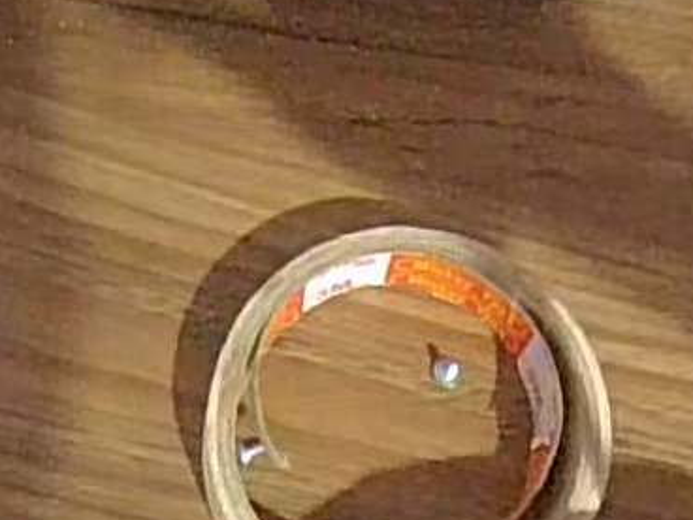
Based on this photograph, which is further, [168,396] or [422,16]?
[422,16]

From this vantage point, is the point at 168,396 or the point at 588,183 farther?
the point at 588,183

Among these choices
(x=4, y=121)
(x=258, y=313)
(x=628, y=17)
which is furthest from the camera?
(x=628, y=17)

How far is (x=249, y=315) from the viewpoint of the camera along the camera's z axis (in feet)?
0.857

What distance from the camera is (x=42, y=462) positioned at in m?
0.265

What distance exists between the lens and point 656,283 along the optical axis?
30.3 cm

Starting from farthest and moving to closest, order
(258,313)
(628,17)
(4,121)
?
(628,17) → (4,121) → (258,313)

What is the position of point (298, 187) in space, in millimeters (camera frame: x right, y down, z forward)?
(-12, -18, 300)

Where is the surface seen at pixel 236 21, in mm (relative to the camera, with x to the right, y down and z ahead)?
(-30, -64, 315)

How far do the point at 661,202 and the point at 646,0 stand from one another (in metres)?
0.059

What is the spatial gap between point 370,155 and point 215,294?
0.055 meters

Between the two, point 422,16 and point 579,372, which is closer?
point 579,372

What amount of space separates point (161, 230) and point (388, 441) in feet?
0.248

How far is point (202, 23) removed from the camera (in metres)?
0.314

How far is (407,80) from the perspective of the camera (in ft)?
1.028

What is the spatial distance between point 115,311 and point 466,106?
10.6 centimetres

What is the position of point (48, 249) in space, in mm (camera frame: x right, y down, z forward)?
(-73, -3, 283)

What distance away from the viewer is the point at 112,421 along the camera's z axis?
0.271 m

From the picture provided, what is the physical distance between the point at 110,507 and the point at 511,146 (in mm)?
137

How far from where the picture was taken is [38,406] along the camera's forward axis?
0.885ft

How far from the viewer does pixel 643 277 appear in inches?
11.91

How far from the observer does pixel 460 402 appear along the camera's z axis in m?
0.280

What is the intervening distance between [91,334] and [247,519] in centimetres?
6.4
